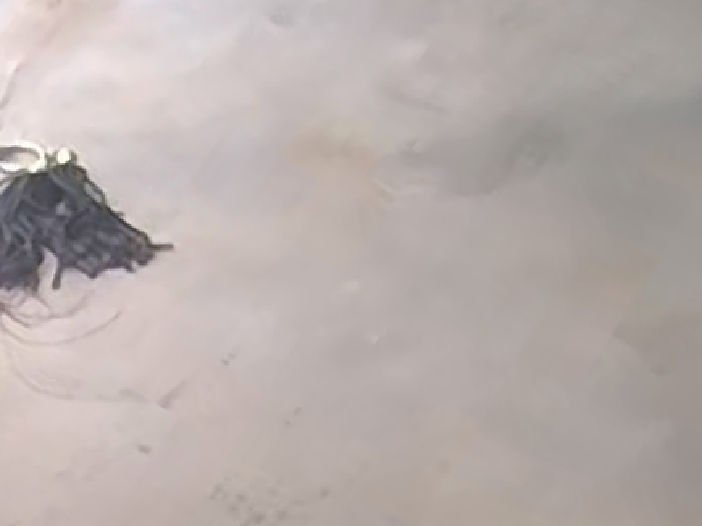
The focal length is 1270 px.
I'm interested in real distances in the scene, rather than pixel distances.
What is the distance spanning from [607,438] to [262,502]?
0.191 m

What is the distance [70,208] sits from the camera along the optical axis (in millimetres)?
847

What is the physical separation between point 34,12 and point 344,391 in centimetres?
66.5

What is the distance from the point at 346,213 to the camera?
90.9cm

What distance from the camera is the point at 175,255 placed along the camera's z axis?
84.1 centimetres

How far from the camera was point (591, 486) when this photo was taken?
2.192 ft

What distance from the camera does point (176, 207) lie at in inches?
35.57

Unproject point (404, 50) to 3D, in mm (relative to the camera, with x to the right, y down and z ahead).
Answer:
(49, -202, 1228)

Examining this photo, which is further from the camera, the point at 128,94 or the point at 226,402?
the point at 128,94

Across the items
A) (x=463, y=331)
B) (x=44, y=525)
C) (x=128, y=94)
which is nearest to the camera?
(x=44, y=525)

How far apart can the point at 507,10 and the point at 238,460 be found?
2.842ft

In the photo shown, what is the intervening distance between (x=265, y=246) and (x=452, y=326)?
0.447ft

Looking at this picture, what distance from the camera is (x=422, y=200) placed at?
0.911 metres

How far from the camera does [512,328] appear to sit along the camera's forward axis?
771 millimetres

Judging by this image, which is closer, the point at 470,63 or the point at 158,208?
the point at 158,208

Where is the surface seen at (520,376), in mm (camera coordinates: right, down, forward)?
(90, 61, 725)

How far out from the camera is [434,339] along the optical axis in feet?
2.471

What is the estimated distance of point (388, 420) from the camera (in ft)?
2.284

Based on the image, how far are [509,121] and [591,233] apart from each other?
0.184 metres

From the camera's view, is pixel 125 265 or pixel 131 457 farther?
pixel 125 265

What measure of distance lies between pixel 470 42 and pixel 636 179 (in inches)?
15.34

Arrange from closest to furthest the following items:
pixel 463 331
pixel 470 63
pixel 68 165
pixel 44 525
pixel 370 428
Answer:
1. pixel 44 525
2. pixel 370 428
3. pixel 463 331
4. pixel 68 165
5. pixel 470 63

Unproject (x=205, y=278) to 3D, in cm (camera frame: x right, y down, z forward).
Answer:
(-9.3, 1.0, 82.1)
